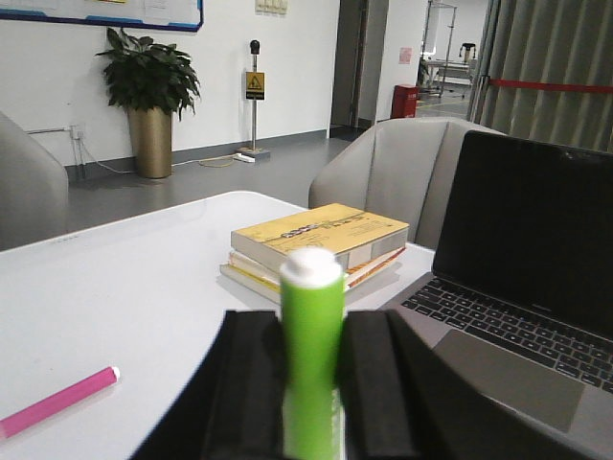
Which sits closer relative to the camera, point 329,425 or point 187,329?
point 329,425

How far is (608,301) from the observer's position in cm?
54.7

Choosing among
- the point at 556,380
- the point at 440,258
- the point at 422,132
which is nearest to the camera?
the point at 556,380

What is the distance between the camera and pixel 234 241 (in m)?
0.631

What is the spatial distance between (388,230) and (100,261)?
0.403 meters

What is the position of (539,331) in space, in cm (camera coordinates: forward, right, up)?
(54.8, 27.2, -12.9)

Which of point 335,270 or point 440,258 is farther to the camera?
point 440,258

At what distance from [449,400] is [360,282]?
1.808 ft

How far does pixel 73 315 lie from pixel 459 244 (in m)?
0.489

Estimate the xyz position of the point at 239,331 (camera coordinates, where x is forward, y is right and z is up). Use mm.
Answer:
(104, -14, -25)

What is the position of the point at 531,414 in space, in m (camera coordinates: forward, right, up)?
(0.422, 0.202, -0.173)

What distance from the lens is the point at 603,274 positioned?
0.545 m

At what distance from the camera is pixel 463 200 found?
0.634m

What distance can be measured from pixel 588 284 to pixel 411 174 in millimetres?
552

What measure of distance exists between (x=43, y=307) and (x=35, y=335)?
0.059 m

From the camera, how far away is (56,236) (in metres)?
1.041

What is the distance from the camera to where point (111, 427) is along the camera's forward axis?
38.7cm

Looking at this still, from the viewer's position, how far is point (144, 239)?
29.18 inches

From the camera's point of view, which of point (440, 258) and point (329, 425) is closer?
point (329, 425)

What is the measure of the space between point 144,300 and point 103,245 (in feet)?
0.603

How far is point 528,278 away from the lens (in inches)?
23.47

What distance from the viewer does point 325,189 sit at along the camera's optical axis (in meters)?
1.066

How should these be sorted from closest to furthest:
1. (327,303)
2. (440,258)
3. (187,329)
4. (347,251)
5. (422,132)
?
(327,303), (187,329), (347,251), (440,258), (422,132)
